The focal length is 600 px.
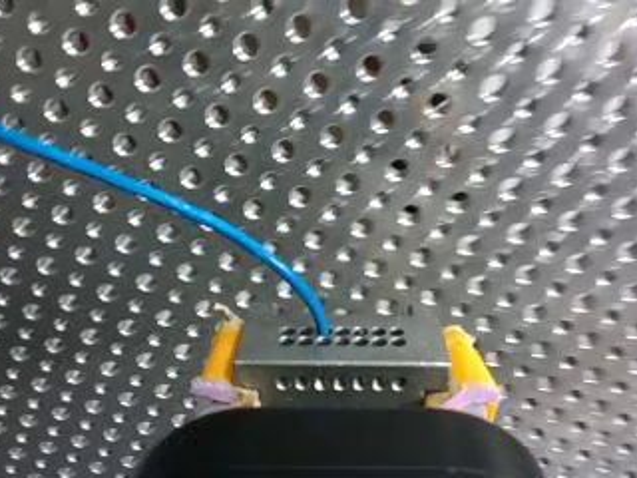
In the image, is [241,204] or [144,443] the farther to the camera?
[144,443]

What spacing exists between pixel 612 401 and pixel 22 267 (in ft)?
0.907

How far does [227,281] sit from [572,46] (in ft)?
0.539

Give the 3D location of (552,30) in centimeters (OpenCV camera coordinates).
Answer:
(8.0, -7.1, 20.5)

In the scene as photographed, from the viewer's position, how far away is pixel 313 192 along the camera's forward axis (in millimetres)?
242

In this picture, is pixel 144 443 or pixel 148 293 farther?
pixel 144 443

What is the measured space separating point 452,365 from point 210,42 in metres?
0.152

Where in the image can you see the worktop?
(556, 150)

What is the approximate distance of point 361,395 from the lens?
11.4cm

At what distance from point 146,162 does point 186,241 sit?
3.7 centimetres

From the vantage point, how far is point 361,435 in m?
0.083

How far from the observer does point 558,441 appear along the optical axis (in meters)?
0.293

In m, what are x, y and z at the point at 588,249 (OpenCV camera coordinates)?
(0.110, 0.004, 0.241)

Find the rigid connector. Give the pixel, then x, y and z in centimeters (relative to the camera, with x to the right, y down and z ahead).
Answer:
[339, 365], at (0.4, 2.4, 11.1)

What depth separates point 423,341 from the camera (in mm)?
117

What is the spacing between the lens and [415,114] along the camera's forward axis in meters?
0.223

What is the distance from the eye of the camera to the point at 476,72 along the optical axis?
0.214 m

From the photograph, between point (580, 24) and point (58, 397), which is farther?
point (58, 397)

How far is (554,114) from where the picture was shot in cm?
21.8
